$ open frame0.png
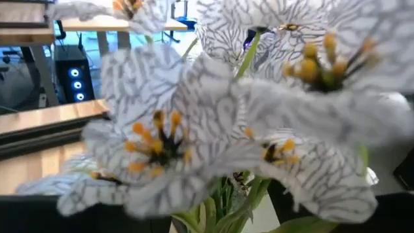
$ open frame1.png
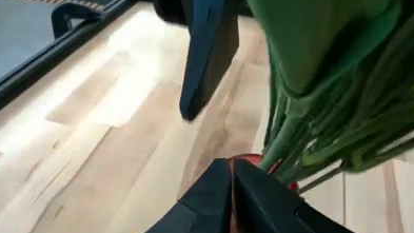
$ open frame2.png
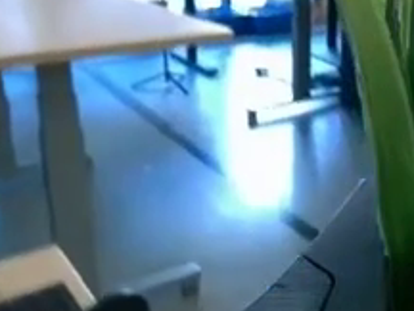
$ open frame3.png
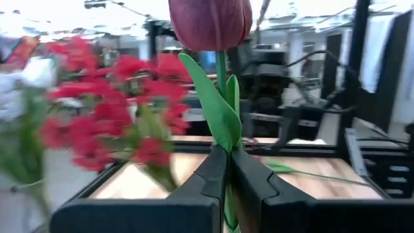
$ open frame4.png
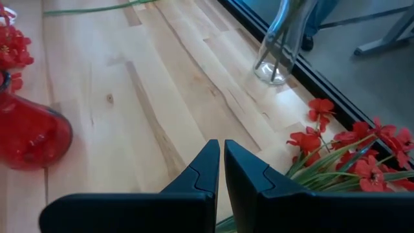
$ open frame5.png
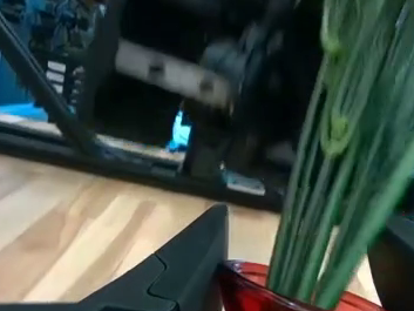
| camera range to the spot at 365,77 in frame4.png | 1.62 m |
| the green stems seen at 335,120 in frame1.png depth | 0.11 m |
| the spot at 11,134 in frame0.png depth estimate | 0.47 m |
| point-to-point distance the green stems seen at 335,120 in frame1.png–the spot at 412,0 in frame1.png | 0.04 m |
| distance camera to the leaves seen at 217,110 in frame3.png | 0.10 m |
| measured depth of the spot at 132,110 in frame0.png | 0.07 m |
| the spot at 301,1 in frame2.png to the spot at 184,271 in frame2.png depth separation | 1.34 m |
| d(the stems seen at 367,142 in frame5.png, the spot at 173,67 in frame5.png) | 0.09 m |
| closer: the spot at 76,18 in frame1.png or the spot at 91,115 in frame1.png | the spot at 91,115 in frame1.png |
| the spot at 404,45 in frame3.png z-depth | 2.89 m |
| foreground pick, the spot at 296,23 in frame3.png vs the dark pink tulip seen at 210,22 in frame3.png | the dark pink tulip seen at 210,22 in frame3.png |
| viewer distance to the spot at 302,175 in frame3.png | 0.60 m |
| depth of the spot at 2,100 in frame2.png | 2.83 m |
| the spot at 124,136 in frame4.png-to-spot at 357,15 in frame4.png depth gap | 1.94 m |
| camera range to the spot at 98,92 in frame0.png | 2.24 m |
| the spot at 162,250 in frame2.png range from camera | 2.35 m |
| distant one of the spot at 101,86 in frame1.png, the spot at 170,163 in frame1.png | the spot at 101,86 in frame1.png |
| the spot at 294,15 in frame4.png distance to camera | 0.25 m |
